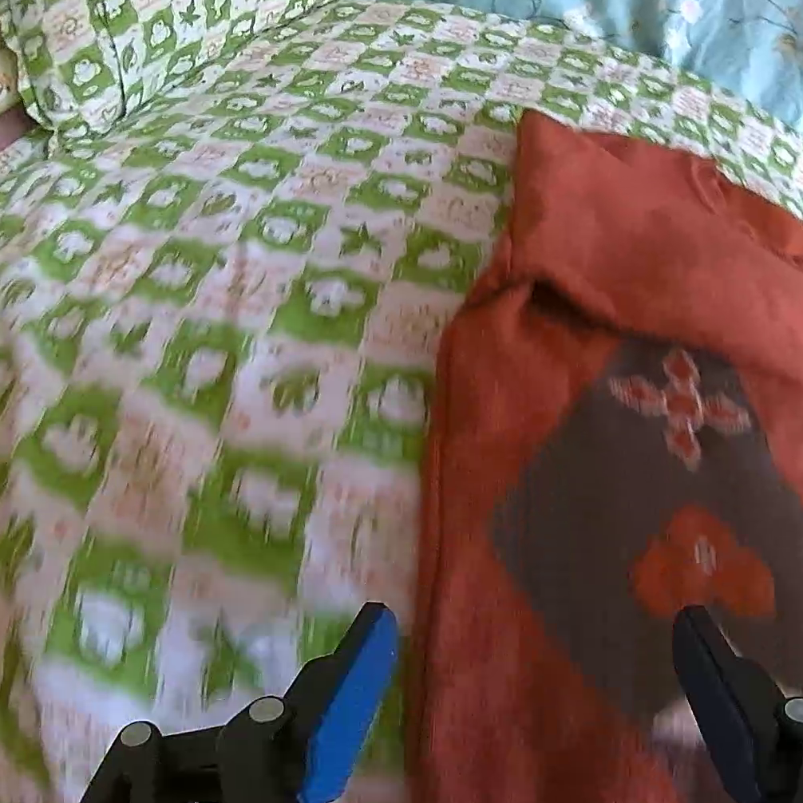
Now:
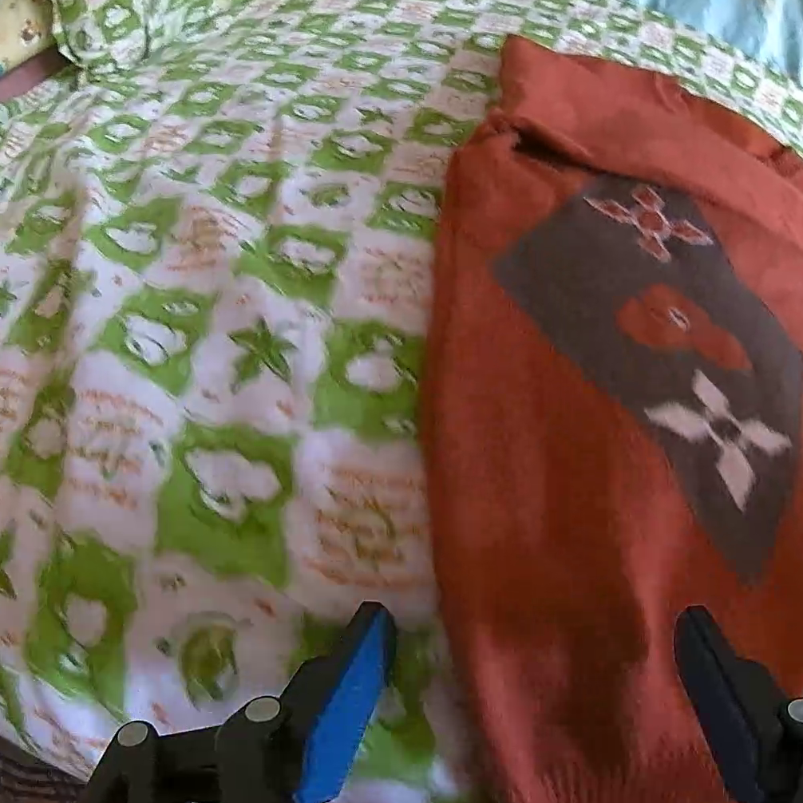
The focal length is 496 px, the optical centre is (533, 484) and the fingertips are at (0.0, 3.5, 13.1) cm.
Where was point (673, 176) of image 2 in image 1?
[712, 336]
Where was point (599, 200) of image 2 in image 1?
[623, 382]
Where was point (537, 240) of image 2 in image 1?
[546, 469]
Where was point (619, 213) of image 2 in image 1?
[647, 399]
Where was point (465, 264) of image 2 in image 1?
[458, 529]
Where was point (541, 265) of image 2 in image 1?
[550, 515]
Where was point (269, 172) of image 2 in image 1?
[224, 343]
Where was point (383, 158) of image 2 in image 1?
[364, 317]
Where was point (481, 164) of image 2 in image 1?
[482, 346]
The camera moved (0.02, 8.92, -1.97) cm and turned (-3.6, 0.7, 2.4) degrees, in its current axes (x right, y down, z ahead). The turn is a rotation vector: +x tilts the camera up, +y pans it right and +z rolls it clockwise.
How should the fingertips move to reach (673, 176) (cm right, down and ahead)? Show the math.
Same point in image 1: (712, 336)
Lens distortion: too large to triangulate
Estimated depth: about 24.9 cm
Right of the camera: about 8.4 cm
Down from the camera: about -18.6 cm
From the fingertips = (right, down, depth) - fingertips = (8.4, -18.6, 24.9) - (0.0, 3.5, 13.1) = (8.4, -22.1, 11.8) cm
Between the fingers? no
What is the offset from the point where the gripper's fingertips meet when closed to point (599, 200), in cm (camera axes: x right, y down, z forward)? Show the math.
Same point in image 1: (623, 382)
Lens distortion: too large to triangulate
Estimated depth: about 22.4 cm
Right of the camera: about 3.4 cm
Down from the camera: about -14.7 cm
From the fingertips = (right, down, depth) - fingertips = (3.4, -14.7, 22.4) - (0.0, 3.5, 13.1) = (3.4, -18.2, 9.3) cm
Between the fingers? no
